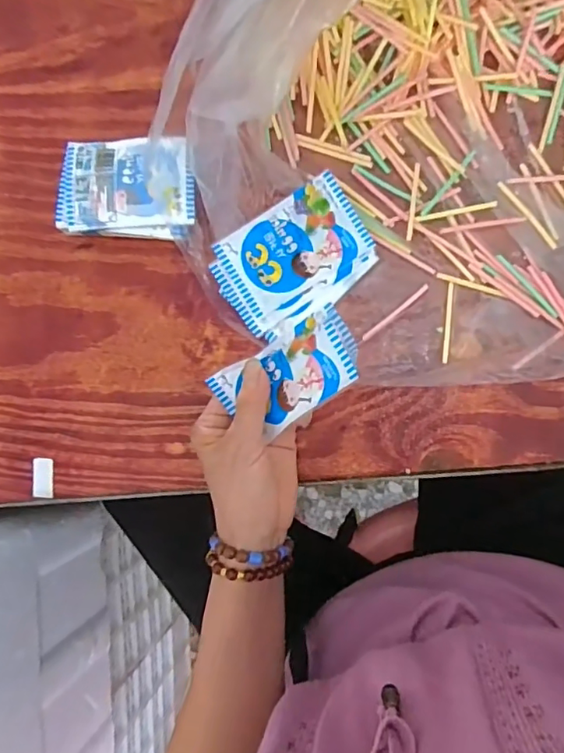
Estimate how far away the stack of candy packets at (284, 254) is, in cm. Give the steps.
Opposite edges: (229, 304), (359, 217)
True size ≈ 12.0 cm
Apparent size = √((359 - 229)² + (304 - 217)²) = 156 px
Focal length ≈ 520 px
Distance from the camera = focal length × true size / apparent size = 520 × 12.0 / 156 = 40.0 cm
